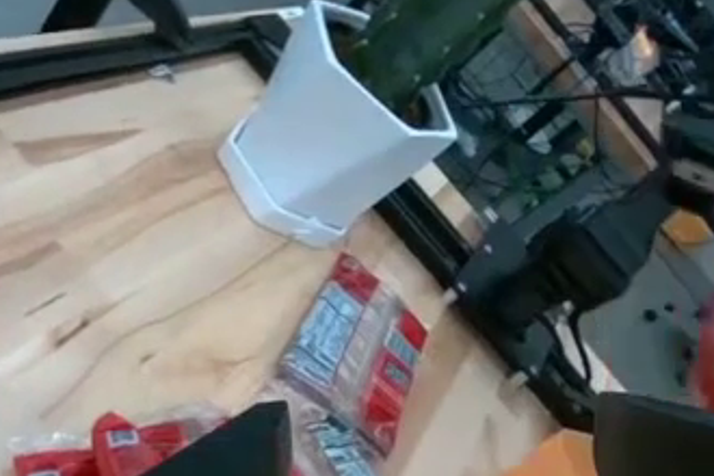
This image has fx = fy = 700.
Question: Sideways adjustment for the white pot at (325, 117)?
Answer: Left 48 mm.

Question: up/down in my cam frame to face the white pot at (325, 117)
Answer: Up.

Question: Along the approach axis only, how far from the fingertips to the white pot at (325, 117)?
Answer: 423 mm.

